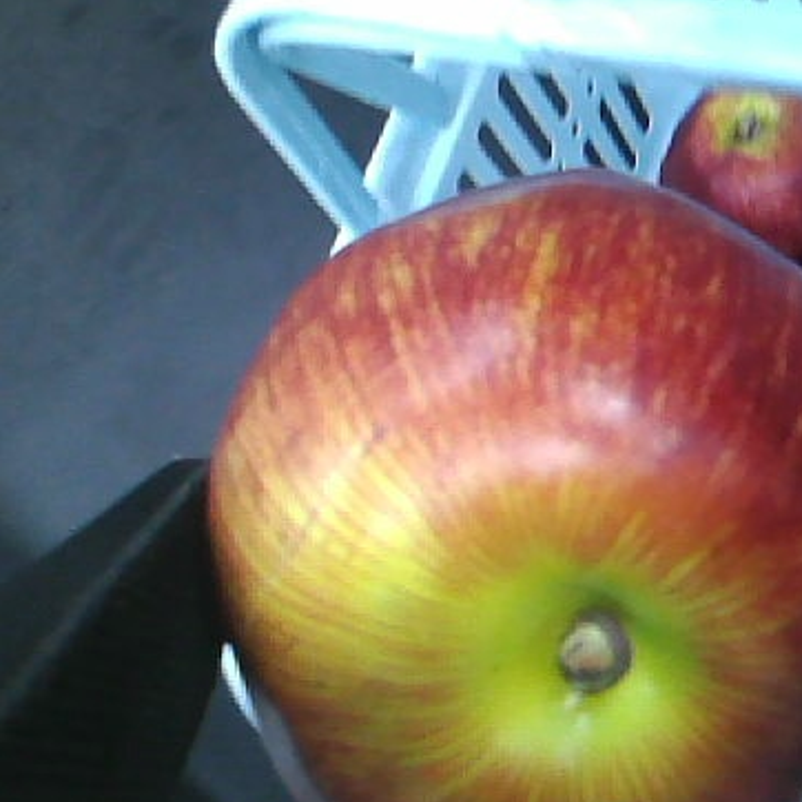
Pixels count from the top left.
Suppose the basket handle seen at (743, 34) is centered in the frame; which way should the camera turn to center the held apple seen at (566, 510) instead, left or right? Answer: Left
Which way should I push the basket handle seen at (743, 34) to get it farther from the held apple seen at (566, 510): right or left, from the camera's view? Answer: Right
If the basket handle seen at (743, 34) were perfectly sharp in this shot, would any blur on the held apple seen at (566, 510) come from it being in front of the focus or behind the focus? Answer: In front of the focus
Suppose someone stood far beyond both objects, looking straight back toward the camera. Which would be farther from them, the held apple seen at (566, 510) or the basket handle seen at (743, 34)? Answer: The held apple
